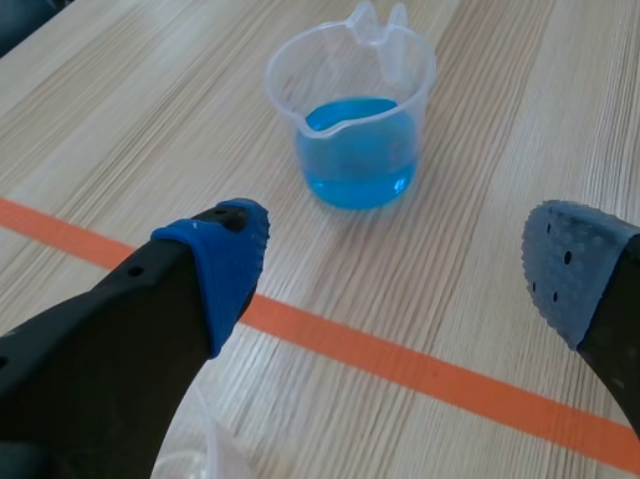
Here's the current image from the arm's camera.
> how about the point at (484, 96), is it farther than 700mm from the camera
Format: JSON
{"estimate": false}
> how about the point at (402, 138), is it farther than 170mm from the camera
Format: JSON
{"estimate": true}
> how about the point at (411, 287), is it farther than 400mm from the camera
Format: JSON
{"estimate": false}
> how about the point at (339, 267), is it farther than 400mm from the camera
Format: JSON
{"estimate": false}
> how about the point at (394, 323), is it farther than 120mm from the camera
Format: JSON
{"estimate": true}
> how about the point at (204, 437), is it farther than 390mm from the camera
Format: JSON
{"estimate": false}
